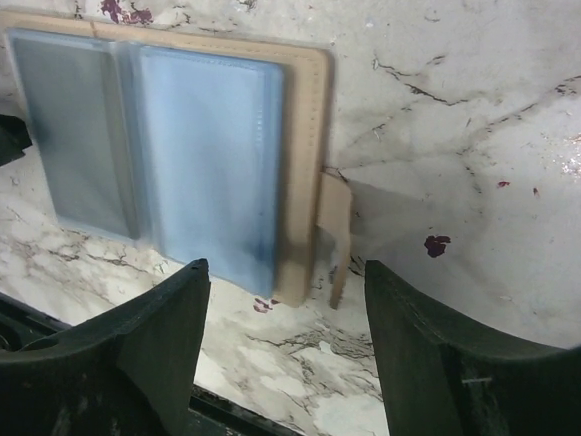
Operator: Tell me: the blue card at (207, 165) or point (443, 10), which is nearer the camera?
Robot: point (443, 10)
